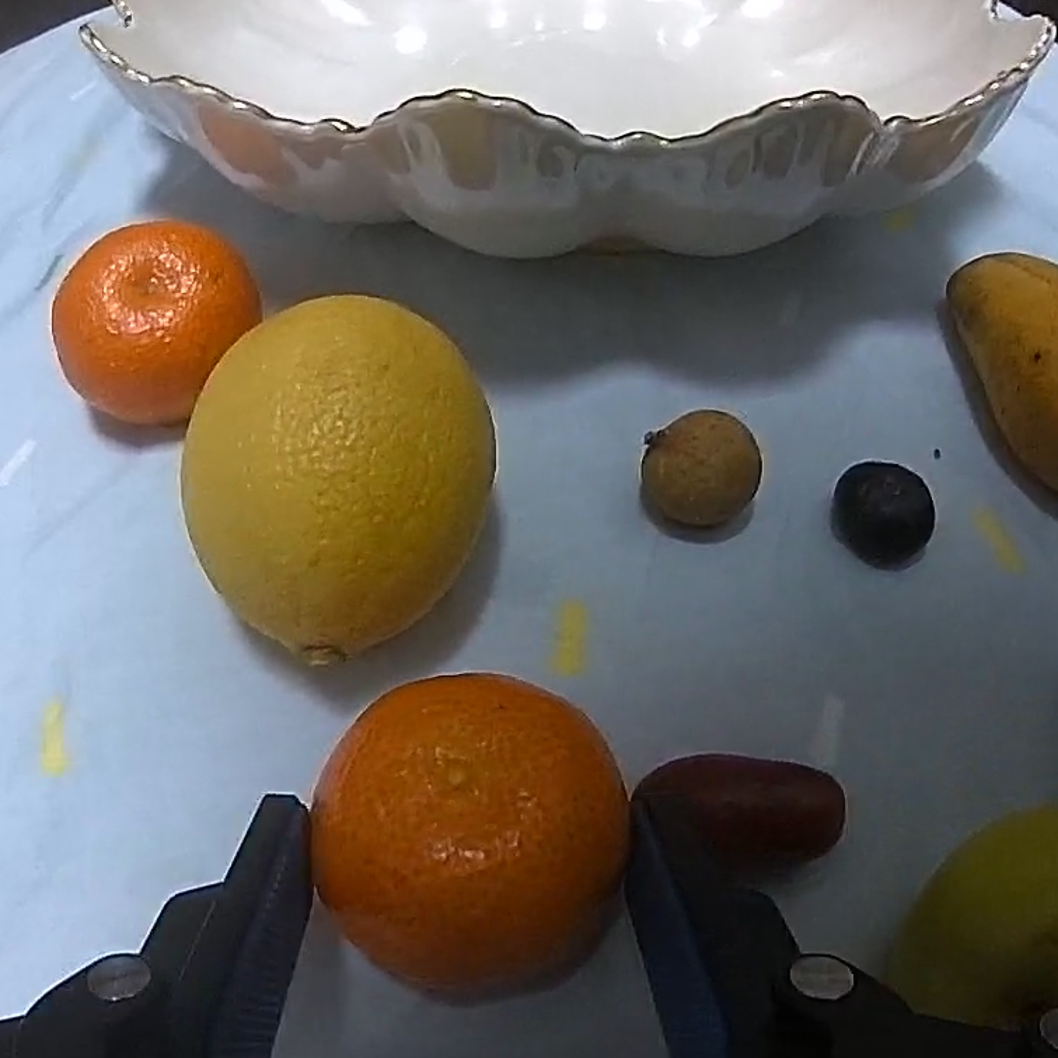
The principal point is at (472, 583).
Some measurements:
Please state where the blueberry is relative to the camera as three numbers (x, y, z) in centimeters, using axes x right, y down, z forward. Answer: (8.1, -1.6, 15.3)
Compute the position of the lemon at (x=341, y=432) relative to the camera in centimeters. Axis convention: x right, y down, z forward. Answer: (-1.9, -2.5, 12.4)
